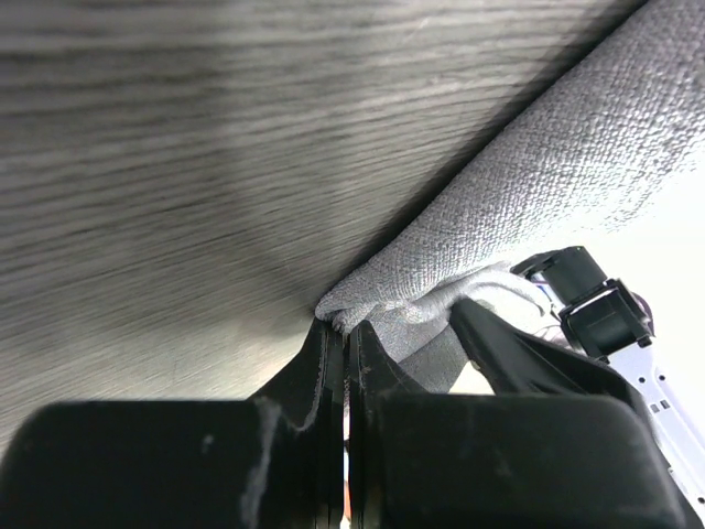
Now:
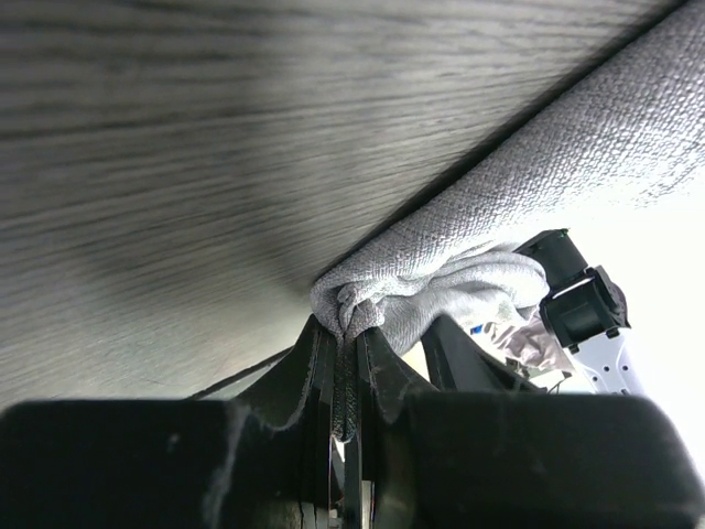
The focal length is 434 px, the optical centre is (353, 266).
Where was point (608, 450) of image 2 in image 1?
on the gripper
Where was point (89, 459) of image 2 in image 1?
on the gripper
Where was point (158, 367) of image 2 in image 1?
hidden
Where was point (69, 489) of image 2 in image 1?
on the gripper
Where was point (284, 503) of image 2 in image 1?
on the gripper
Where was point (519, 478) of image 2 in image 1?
on the gripper
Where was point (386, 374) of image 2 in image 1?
on the gripper
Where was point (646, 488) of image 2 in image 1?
on the gripper
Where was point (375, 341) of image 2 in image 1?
on the gripper
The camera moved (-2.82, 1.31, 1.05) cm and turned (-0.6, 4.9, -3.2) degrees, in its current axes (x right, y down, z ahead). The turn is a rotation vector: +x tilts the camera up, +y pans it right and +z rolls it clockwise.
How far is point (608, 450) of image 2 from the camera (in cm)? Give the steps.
Match in image 1: it moves with the camera, so can't triangulate
Depth ≈ 3.1 cm
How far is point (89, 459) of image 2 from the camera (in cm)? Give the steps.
Match in image 1: it moves with the camera, so can't triangulate
Depth ≈ 3.0 cm
